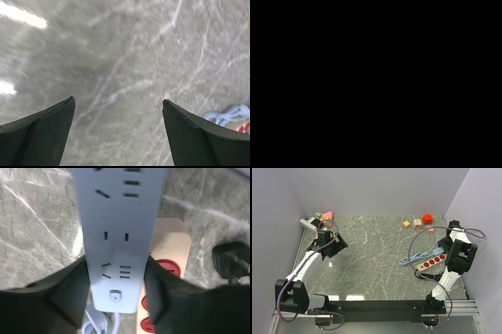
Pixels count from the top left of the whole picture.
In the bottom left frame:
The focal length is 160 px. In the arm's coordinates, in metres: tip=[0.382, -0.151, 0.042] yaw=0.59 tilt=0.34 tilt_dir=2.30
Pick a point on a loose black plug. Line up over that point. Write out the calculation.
Loose black plug: at (230, 262)
Going straight down, the gripper lands at: (117, 256)
Offset right in the picture: about 0.117 m
Offset up in the picture: about -0.018 m
Picture right, in the arm's axes = (cos(yaw), sin(yaw)) = (cos(0.59), sin(0.59)) = (0.831, 0.556)
Picture up, in the arm's axes = (-sin(yaw), cos(yaw)) = (-0.556, 0.831)
Move = offset right * picture right + offset up * picture up = 0.117 * (0.831, 0.556) + (-0.018) * (-0.556, 0.831) = (0.107, 0.050) m
New position = tip + move = (0.382, -0.151) + (0.107, 0.050) = (0.489, -0.101) m
Length of the move = sqrt(0.107^2 + 0.050^2) = 0.118 m
Lined up already (within 0.02 m)? 0.118 >= 0.02, so no
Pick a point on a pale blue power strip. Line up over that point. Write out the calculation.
Pale blue power strip: at (119, 187)
Going straight down, the gripper lands at: (117, 256)
Offset right in the picture: about 0.007 m
Offset up in the picture: about 0.073 m
Picture right, in the arm's axes = (cos(yaw), sin(yaw)) = (cos(0.59), sin(0.59)) = (0.831, 0.556)
Picture up, in the arm's axes = (-sin(yaw), cos(yaw)) = (-0.556, 0.831)
Move = offset right * picture right + offset up * picture up = 0.007 * (0.831, 0.556) + 0.073 * (-0.556, 0.831) = (-0.035, 0.065) m
New position = tip + move = (0.382, -0.151) + (-0.035, 0.065) = (0.347, -0.086) m
Length of the move = sqrt((-0.035)^2 + 0.065^2) = 0.074 m
Lined up already (within 0.02 m)? 0.074 >= 0.02, so no
